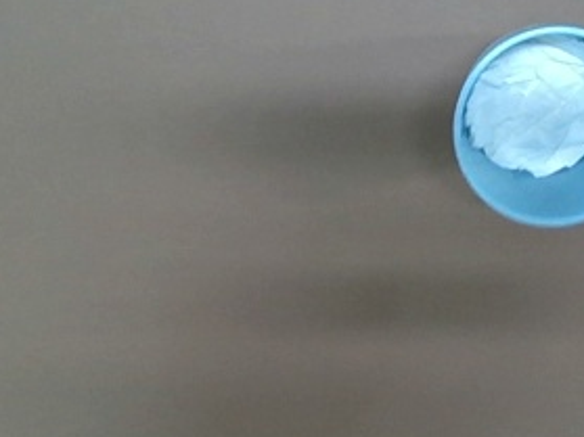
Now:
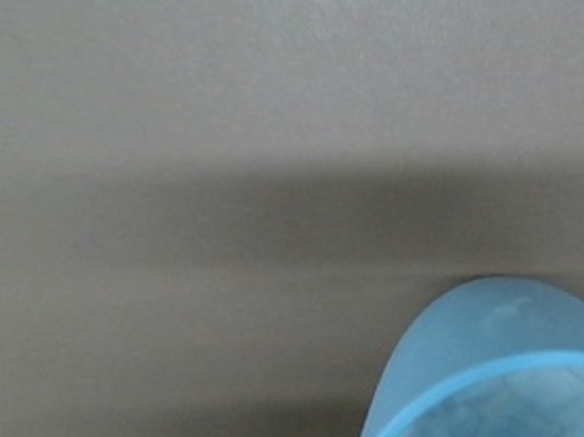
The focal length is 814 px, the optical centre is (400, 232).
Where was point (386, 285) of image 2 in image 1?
[467, 40]
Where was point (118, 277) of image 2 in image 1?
[308, 31]
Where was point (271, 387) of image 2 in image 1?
[395, 103]
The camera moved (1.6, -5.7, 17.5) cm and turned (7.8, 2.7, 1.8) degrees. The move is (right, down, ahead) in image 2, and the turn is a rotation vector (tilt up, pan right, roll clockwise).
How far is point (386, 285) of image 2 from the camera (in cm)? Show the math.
In image 1: (467, 40)
Lens distortion: small
Without the rotation = (467, 40) rotated by (-7.8, -2.7, -1.8) degrees = (423, 153)
Disparity in y = 153 - 285 = -132 px
Pixels from centre = 153 - 232 = -79 px
Depth = (focal length · move down - pixels from centre · move ahead) / disparity = (814 · (-5.7) - (-79) · 17.5) / (-132) = (-4639.8 - (-1382.5)) / (-132) = -3257.3 / (-132) = 24.7 cm
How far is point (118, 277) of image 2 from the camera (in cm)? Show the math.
In image 1: (308, 31)
Lens distortion: small
Without the rotation = (308, 31) rotated by (-7.8, -2.7, -1.8) degrees = (267, 148)
Disparity in x = 267 - 118 = 149 px
Pixels from centre = 267 - 400 = -133 px
Depth = (focal length · move right - pixels from centre · move ahead) / disparity = (814 · 1.6 - (-133) · 17.5) / 149 = (1302.4 - (-2327.5)) / 149 = 3629.9 / 149 = 24.4 cm
